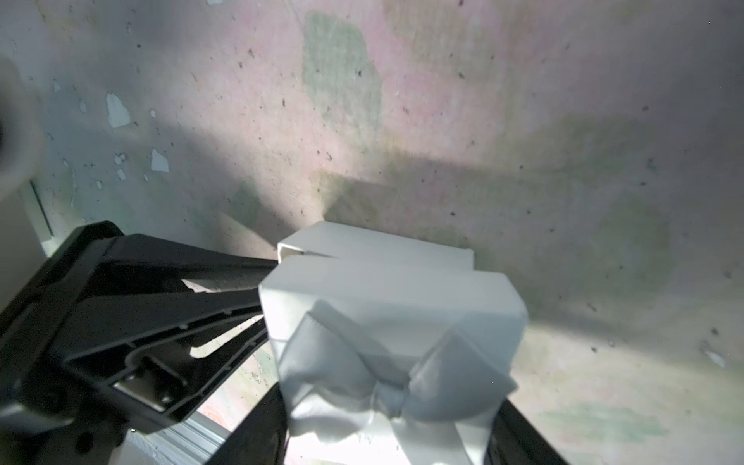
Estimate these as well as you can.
- gripper-frame offset to the white ribbon bow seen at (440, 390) (millimetres)? Return JSON. Use signs: + is right and down and forward.
- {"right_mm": 16, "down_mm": -27, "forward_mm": -19}
